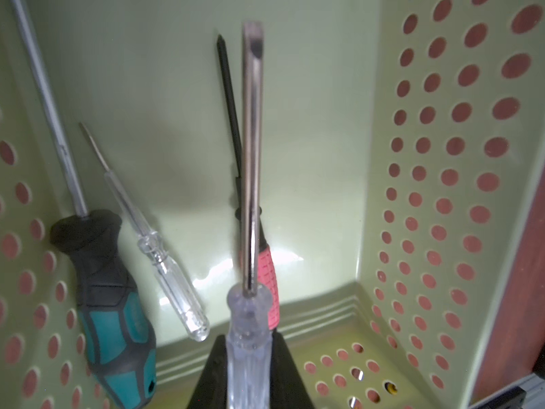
**Question:** Tell me how far into the scene point [68, 88] sits, measured from the camera.
**Answer:** 9.7 cm

**Question:** What's the distance from my viewpoint to point [441, 366]?
**Answer:** 14.2 cm

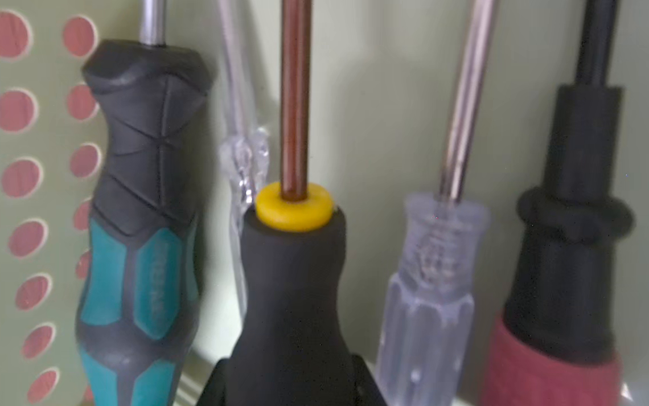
**Question:** Tell me how far into the scene point [470, 167] sits, measured from the camera.
**Answer:** 7.8 cm

**Question:** What's the distance from my viewpoint to point [493, 38]?
**Answer:** 6.9 cm

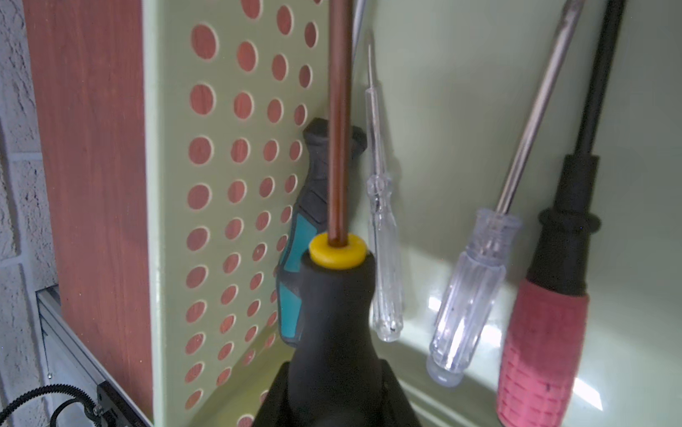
**Question:** Tell me how far into the scene point [166, 288] sits, measured from the camera.
**Answer:** 9.8 cm

**Question:** What's the distance from my viewpoint to point [621, 386]?
**Answer:** 10.0 cm

